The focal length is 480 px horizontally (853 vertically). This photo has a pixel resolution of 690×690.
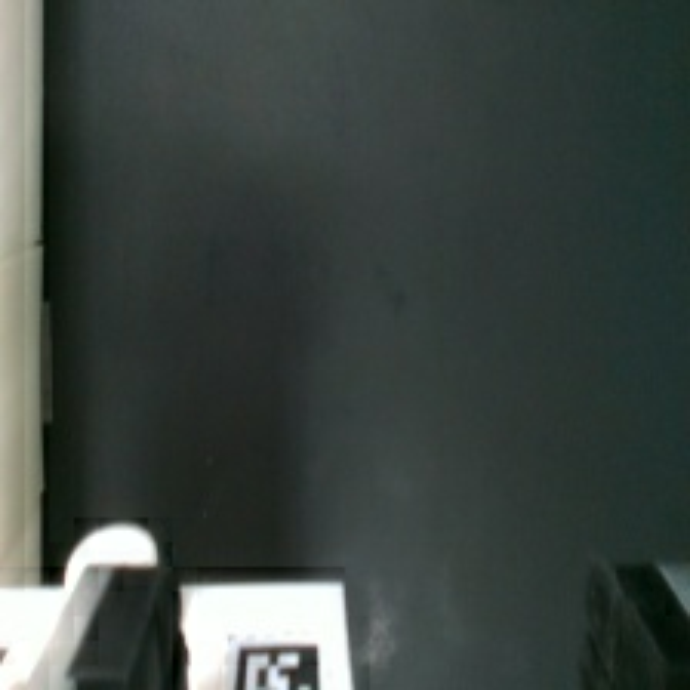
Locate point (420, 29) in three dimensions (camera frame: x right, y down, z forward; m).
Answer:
(0.024, -0.060, 0.167)

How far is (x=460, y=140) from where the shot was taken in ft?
0.57

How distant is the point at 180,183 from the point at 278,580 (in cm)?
9.3

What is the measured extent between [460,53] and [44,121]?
0.14 metres

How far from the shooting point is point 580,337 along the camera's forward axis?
190mm

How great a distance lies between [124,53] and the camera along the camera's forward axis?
0.523ft

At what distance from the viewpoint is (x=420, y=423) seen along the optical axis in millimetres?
189

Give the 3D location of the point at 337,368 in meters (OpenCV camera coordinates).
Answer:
(-0.005, 0.006, 0.182)

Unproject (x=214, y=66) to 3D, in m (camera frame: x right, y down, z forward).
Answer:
(-0.045, -0.051, 0.163)

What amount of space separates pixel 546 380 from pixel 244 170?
0.405 feet

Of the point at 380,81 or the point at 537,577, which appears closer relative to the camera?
the point at 380,81

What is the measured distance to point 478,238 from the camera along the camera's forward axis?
0.592 feet

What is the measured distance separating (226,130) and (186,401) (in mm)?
57

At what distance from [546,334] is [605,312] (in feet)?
0.08

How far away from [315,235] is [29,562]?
0.402 ft

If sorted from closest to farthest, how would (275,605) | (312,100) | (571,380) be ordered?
(275,605) < (312,100) < (571,380)

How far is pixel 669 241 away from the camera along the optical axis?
188mm

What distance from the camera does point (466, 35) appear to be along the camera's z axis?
0.17 metres

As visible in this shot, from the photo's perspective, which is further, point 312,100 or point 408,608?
point 408,608

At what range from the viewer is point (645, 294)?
0.625 ft

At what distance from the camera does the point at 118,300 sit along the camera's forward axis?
0.560ft

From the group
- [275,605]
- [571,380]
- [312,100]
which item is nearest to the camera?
[275,605]

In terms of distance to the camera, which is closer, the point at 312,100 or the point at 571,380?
the point at 312,100
